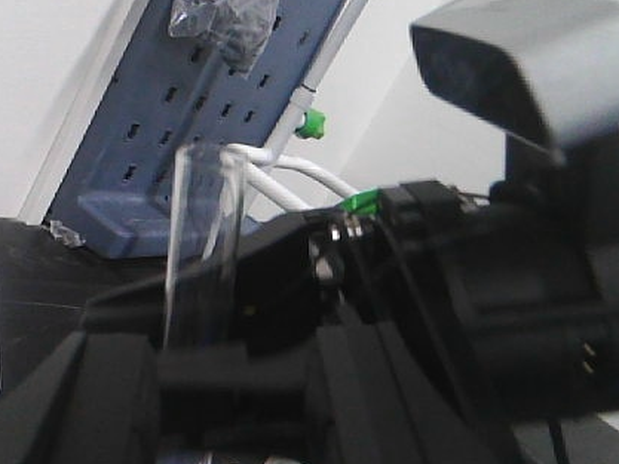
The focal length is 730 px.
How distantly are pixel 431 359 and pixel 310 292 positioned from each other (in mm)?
52

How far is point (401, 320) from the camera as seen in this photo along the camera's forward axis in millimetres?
212

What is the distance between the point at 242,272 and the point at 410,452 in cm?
13.7

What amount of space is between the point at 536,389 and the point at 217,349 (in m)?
0.087

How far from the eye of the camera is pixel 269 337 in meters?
0.239

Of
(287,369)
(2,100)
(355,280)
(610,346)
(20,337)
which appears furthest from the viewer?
(2,100)

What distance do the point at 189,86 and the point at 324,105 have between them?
1.555ft

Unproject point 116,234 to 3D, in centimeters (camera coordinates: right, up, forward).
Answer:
(-21.3, -0.5, 79.1)

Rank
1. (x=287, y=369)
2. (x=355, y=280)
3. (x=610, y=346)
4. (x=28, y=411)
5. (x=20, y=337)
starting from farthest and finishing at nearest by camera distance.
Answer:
(x=20, y=337) > (x=355, y=280) > (x=610, y=346) > (x=287, y=369) > (x=28, y=411)

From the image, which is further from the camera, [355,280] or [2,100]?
[2,100]

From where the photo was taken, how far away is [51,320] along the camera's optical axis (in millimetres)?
651

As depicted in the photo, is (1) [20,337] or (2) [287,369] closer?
(2) [287,369]

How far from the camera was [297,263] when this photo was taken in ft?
0.786

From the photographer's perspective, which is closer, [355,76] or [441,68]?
[441,68]

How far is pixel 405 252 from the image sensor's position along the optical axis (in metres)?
0.216

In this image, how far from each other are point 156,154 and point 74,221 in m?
0.153

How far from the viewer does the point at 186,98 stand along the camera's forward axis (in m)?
0.889

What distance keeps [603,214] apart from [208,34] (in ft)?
1.981

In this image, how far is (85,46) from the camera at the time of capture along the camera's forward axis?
739 millimetres

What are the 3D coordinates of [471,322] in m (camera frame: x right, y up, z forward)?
(0.042, -0.024, 0.202)

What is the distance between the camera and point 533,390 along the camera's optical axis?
0.208m

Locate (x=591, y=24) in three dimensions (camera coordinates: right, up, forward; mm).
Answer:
(65, 48, 175)

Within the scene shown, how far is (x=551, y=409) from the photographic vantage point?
0.213 metres
